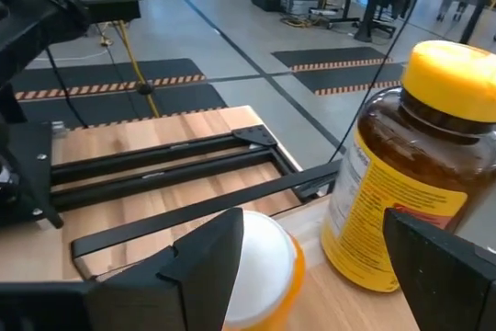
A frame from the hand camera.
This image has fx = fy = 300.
fingertip distance (the yellow cap at <466, 81>)	0.075m
